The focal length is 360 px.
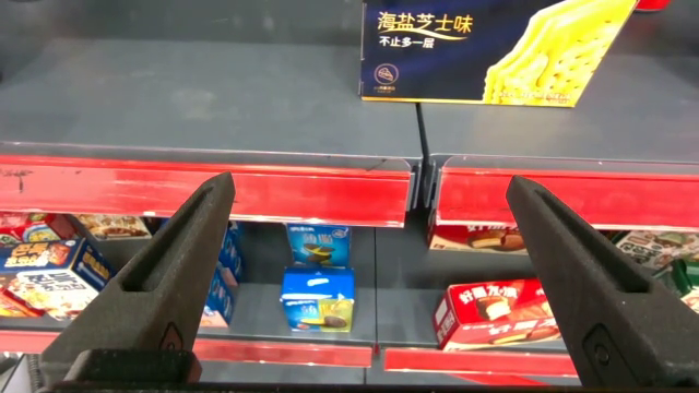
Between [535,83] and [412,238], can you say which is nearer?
[535,83]

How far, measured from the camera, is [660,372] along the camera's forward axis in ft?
0.204

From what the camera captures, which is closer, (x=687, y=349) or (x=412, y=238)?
(x=687, y=349)

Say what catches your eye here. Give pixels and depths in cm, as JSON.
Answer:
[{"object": "blue box", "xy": [480, 49], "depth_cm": 23.6}]

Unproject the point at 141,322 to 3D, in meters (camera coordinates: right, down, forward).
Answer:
(-0.040, 0.025, 0.069)

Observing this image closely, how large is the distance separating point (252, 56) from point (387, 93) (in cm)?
12.7

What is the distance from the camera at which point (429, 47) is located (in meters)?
0.238

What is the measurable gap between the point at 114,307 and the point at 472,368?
597 millimetres

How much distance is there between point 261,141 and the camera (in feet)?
0.792

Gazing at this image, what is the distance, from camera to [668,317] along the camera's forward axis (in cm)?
7.1

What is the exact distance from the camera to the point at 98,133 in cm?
24.4

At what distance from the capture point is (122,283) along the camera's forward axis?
0.077 meters

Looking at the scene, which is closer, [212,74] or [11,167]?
[11,167]

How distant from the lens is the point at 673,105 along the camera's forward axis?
0.267 m

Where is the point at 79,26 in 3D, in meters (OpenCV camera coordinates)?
(-0.258, -0.162, 0.338)

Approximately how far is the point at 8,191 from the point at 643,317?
34.2 centimetres

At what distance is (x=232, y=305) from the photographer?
0.562 metres

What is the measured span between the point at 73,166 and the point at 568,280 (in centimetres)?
28.0
